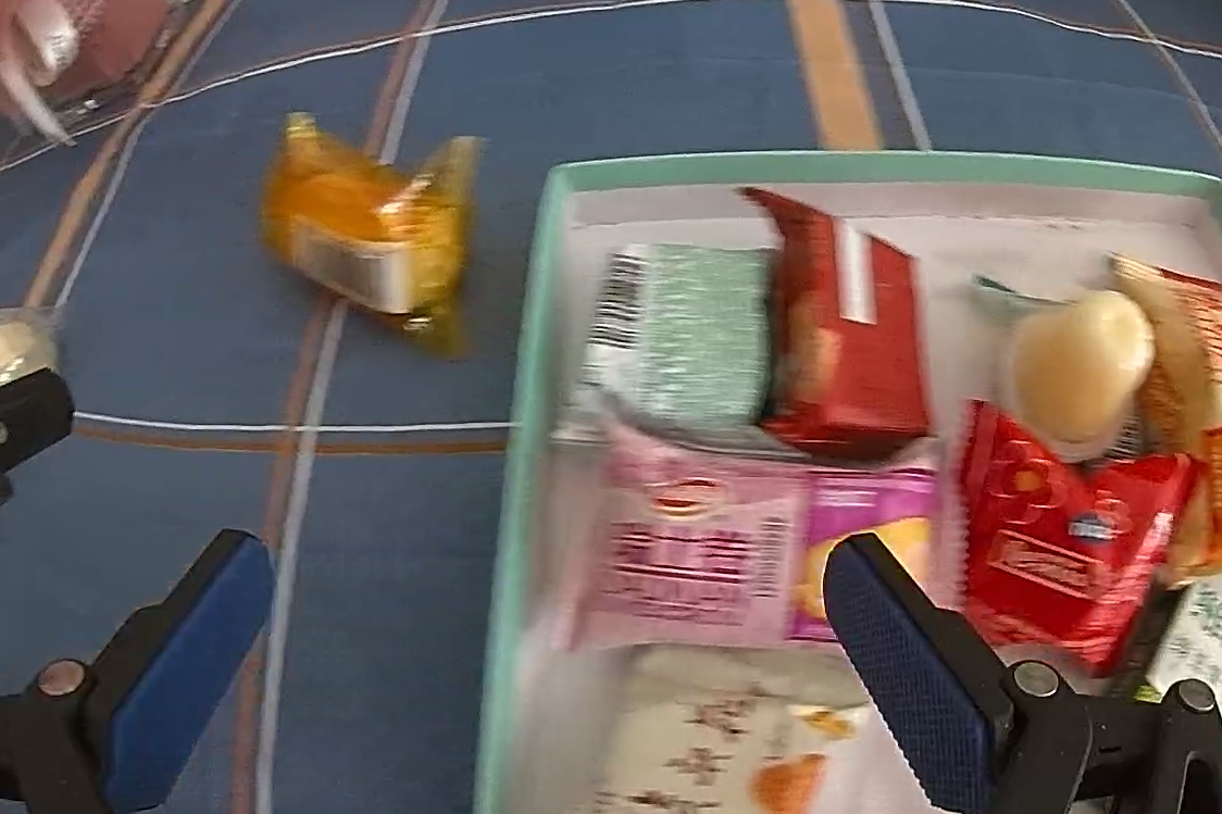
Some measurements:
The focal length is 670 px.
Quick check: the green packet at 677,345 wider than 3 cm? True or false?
true
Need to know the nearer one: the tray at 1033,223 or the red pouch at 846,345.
red pouch
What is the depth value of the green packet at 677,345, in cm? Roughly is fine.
18
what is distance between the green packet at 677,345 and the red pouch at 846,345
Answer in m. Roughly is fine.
0.05
